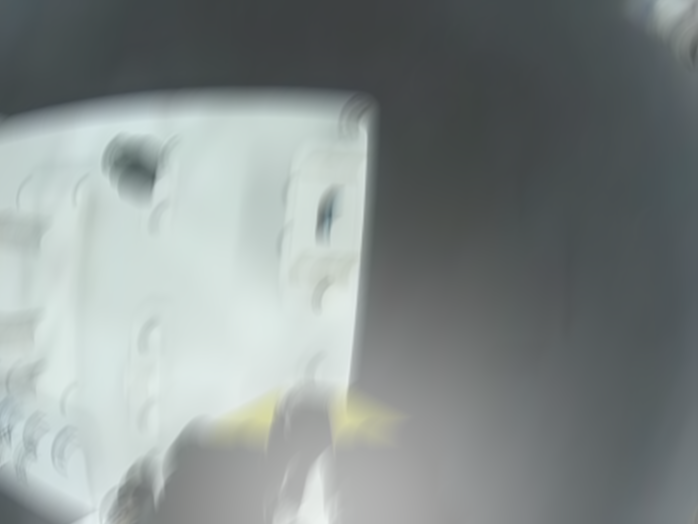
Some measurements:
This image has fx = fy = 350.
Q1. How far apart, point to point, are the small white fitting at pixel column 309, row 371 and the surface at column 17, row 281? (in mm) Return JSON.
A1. {"value_mm": 174}

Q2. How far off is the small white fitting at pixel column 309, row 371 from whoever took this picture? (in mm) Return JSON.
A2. {"value_mm": 144}

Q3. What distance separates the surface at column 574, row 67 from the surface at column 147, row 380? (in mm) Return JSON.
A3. {"value_mm": 310}

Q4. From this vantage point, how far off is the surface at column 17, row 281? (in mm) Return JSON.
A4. {"value_mm": 132}

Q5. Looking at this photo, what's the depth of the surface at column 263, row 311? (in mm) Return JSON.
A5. {"value_mm": 145}

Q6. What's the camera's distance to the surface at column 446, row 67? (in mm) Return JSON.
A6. {"value_mm": 168}

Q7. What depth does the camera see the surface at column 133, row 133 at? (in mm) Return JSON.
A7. {"value_mm": 147}

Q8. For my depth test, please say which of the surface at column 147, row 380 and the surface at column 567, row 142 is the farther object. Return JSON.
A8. {"value": "surface at column 567, row 142"}

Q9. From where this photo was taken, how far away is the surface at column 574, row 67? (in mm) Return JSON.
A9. {"value_mm": 173}

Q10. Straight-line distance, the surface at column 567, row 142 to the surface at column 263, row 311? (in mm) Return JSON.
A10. {"value_mm": 190}

